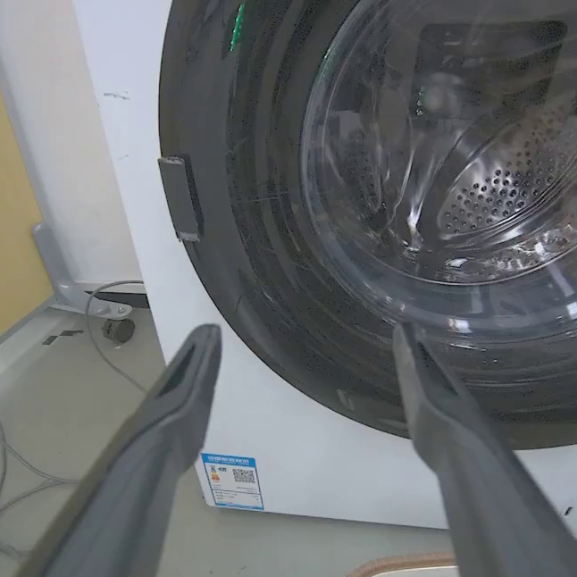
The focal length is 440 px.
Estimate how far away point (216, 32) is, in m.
0.264
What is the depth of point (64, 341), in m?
1.011
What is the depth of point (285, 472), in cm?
52.1
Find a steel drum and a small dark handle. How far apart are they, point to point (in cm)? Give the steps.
Steel drum: pixel (517, 179), depth: about 35.4 cm
Small dark handle: pixel (181, 198), depth: about 30.3 cm
Difference across the image: about 26.0 cm
Depth difference = 35.4 - 30.3 = 5.1 cm
Straight-line distance = sqrt(difference across the image^2 + depth difference^2) = sqrt(26.0^2 + 5.1^2) = 26.5 cm
